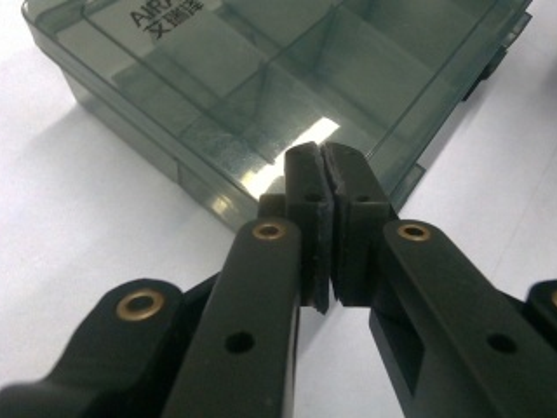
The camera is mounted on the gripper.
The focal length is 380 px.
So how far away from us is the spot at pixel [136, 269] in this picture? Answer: ~14.5 centimetres
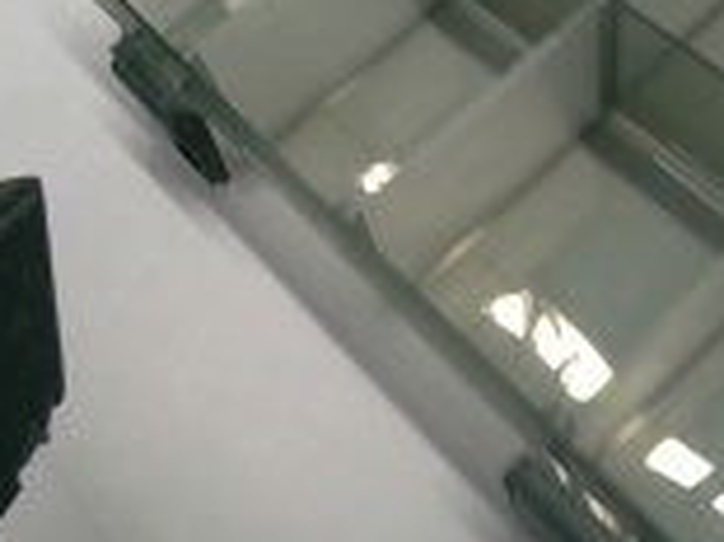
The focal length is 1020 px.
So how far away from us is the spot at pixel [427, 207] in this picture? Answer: ~18.5 centimetres
